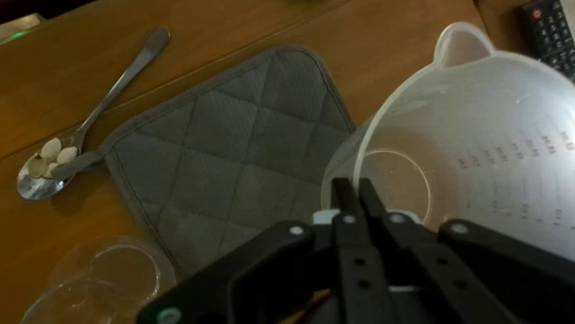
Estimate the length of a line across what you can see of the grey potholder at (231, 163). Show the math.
True size ≈ 20.7 cm
Opposite edges: (134, 213), (344, 107)
Size in the image = √((344 − 134)² + (213 − 107)²) = 235 px
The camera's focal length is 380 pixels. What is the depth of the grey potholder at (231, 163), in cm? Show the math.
Depth = focal length × true size ÷ size in the image = 380 × 20.7 ÷ 235 = 33.5 cm
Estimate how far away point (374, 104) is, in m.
0.364
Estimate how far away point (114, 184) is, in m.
0.319
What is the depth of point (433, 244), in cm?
10.6
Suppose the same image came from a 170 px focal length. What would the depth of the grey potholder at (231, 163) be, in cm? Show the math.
Depth = focal length × true size ÷ size in the image = 170 × 20.7 ÷ 235 = 15.0 cm
